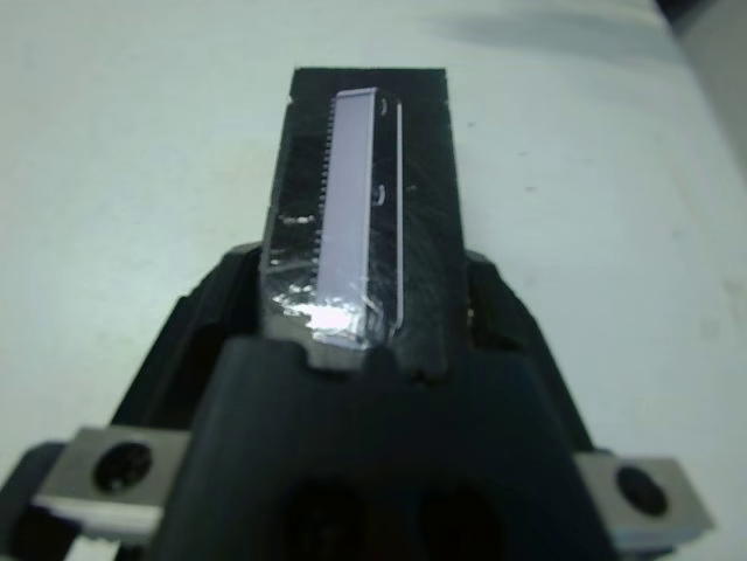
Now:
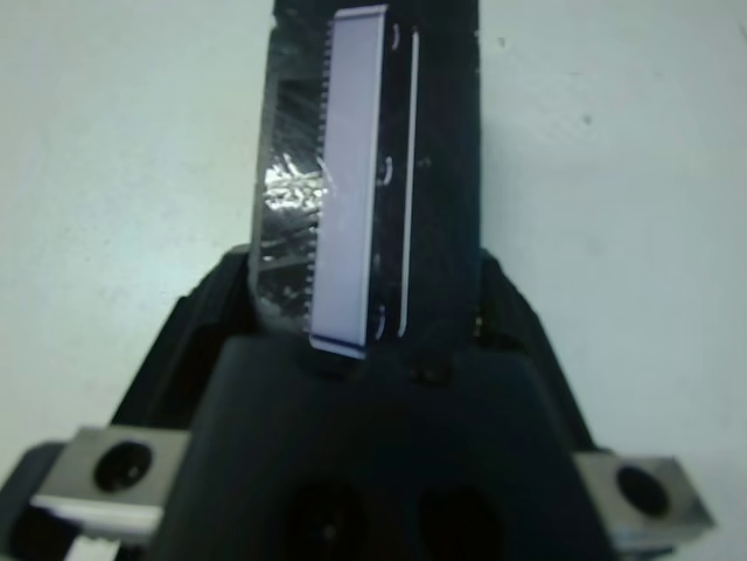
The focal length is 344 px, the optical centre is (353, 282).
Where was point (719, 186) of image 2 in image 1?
[621, 258]
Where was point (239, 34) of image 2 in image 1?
[275, 106]
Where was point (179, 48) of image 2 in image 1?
[227, 107]
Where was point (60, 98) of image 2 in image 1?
[125, 125]
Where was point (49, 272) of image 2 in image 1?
[90, 253]
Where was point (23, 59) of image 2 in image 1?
[98, 90]
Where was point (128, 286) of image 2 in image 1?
[156, 272]
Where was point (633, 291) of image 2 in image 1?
[550, 325]
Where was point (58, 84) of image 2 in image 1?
[125, 115]
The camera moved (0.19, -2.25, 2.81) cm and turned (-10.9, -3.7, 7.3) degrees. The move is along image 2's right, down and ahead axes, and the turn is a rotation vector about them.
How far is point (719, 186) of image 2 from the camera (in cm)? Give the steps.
Match in image 1: (621, 258)
Lens distortion: too large to triangulate
Depth ≈ 11.5 cm
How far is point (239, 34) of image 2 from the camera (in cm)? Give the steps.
Match in image 1: (275, 106)
Lens distortion: small
Corrected for the turn = (275, 106) rotated by (10.9, 3.7, -7.3) degrees = (261, 29)
Shift in x = 261 - 239 = 22 px
Pixels from centre = 261 - 353 = -92 px
Depth = (focal length · move right - pixels from centre · move ahead) / shift = (344 · 0.19 - (-92) · 2.81) / 22 = (65.36 - (-258.52)) / 22 = 323.88 / 22 = 14.7 cm
